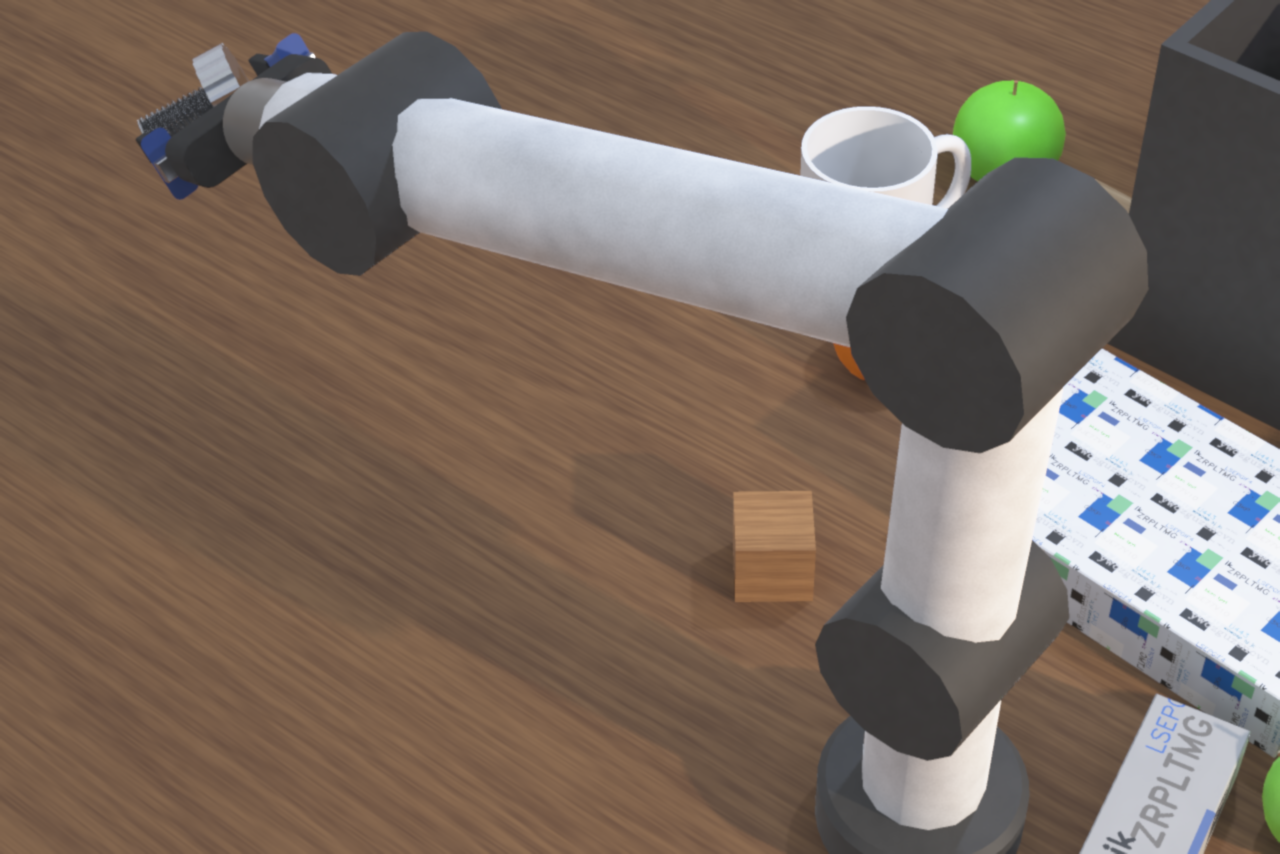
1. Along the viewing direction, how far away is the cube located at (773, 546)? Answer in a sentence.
The scene depth at the cube located at (773, 546) is 43.1 inches.
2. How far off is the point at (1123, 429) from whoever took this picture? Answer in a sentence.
By my estimate, the point at (1123, 429) is 45.1 inches from the camera.
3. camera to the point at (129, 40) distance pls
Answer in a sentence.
The point at (129, 40) has a depth from the camera of 59.1 inches.
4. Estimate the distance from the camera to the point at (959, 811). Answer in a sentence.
The point at (959, 811) appears at a camera distance of 38.3 inches.
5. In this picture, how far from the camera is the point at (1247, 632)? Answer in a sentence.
Relative to the camera, the point at (1247, 632) sits at a depth of 41.1 inches.
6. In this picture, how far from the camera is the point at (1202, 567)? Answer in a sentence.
The estimated depth of the point at (1202, 567) from the camera is 42.3 inches.
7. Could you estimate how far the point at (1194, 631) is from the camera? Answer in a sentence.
Looking through the camera, the point at (1194, 631) is about 41.2 inches away.
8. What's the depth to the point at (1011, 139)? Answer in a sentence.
The z-distance from the camera to the point at (1011, 139) is 51.7 inches.
